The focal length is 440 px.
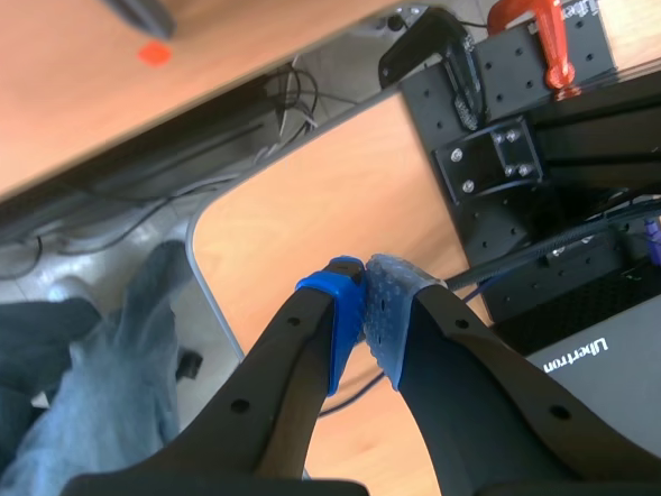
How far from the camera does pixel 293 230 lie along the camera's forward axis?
40.8 centimetres

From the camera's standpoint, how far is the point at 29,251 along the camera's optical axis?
1.08m

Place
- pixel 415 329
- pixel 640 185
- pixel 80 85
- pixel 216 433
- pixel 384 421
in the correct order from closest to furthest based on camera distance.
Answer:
pixel 216 433 → pixel 415 329 → pixel 640 185 → pixel 80 85 → pixel 384 421

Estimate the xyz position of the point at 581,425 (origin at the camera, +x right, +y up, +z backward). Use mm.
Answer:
(37, -26, -64)

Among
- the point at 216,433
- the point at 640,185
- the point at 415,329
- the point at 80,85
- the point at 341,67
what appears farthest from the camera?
the point at 341,67

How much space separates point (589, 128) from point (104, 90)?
388 millimetres

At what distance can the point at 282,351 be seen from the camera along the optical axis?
0.268 feet

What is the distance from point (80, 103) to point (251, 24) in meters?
0.17

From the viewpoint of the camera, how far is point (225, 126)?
55.9 cm

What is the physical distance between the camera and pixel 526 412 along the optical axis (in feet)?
0.22

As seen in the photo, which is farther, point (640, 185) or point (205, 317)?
point (205, 317)

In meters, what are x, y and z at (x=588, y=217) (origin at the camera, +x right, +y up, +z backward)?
(0.215, 0.026, -0.368)

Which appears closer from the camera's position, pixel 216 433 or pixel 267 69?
pixel 216 433

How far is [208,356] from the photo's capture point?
1.19 m

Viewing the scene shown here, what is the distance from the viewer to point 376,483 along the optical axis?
1.486ft

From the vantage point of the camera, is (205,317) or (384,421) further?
(205,317)

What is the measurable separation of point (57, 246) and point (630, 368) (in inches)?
46.55

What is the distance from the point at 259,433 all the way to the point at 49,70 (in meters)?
0.44

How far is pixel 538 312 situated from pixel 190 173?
1.885 ft

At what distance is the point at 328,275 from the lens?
11.4cm

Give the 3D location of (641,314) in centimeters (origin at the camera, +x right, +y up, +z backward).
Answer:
(26.2, -5.6, -37.1)

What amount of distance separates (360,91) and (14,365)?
0.90 metres

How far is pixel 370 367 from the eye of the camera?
43.5 cm
